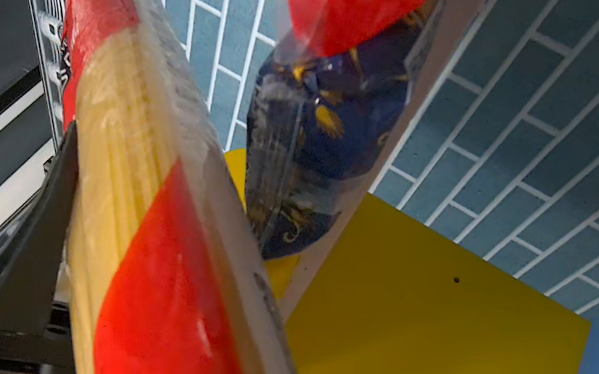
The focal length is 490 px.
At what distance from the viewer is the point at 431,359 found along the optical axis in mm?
450

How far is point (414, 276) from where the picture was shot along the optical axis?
19.31 inches

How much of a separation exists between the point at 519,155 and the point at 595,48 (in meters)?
0.11

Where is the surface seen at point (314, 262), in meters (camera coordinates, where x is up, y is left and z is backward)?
(-0.027, -0.005, -0.185)

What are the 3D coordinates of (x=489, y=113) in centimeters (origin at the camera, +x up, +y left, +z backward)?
(6.1, -18.3, -56.2)

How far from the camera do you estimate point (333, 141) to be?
12.6cm

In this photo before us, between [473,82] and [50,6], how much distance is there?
56.2 cm

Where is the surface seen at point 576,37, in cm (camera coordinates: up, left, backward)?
(10.8, -22.3, -49.7)

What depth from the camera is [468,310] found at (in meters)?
0.49

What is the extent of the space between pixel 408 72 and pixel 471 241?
1.885ft

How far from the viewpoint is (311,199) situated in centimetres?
14.8

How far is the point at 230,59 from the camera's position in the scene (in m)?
0.65

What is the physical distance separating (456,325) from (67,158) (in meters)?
0.41

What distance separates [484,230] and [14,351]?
590 mm

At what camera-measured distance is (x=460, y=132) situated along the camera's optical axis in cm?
58.4

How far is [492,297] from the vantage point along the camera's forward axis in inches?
19.66

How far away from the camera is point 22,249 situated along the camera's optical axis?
143 mm

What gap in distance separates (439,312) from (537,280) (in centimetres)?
23.9
